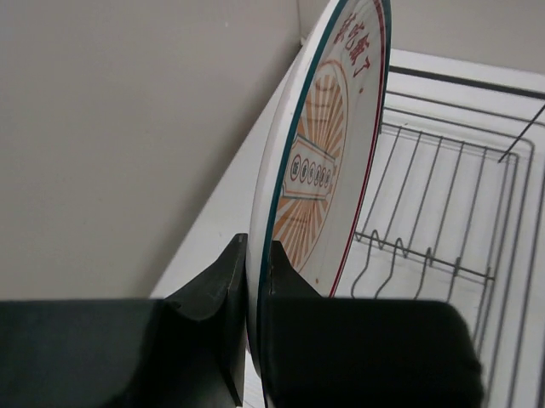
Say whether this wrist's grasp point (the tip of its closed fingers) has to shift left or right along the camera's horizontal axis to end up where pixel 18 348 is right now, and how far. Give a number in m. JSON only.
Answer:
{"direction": "left", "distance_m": 0.018}

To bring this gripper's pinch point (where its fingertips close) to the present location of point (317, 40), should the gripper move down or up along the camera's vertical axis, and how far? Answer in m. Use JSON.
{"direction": "up", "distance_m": 0.067}

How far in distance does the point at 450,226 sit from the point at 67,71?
47.4 centimetres

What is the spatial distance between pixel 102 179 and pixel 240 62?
295mm

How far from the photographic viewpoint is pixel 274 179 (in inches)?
3.83

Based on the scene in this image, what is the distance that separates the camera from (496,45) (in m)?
0.533

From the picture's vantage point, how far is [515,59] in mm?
537

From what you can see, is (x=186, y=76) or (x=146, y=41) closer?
(x=146, y=41)

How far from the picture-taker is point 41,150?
0.970 ft

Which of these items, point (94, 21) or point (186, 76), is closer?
point (94, 21)

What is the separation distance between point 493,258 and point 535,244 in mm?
57

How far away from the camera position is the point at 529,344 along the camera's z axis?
376 millimetres

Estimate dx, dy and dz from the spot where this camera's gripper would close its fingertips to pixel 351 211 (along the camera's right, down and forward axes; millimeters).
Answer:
(62, -14, 90)

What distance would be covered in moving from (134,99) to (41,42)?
0.359 feet

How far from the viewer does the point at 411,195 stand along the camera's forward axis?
1.569 feet

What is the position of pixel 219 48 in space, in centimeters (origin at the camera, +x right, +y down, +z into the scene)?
(-7.6, -22.5, 47.3)

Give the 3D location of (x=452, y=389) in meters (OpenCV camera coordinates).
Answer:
(0.016, 0.016, 0.029)

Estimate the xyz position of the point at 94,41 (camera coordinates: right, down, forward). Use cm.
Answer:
(-16.4, -15.4, 30.6)

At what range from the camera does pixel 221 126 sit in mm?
545

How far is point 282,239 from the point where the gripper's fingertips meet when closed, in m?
0.011

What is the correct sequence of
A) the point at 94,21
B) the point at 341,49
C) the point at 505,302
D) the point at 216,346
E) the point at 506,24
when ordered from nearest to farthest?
the point at 216,346
the point at 341,49
the point at 94,21
the point at 505,302
the point at 506,24

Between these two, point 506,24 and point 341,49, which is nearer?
point 341,49

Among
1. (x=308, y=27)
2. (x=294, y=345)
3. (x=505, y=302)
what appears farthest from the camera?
(x=308, y=27)

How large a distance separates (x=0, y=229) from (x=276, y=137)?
30.6 centimetres

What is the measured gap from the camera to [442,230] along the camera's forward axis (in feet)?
1.475

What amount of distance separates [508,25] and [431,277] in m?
0.404

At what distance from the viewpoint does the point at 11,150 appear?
27.4 cm
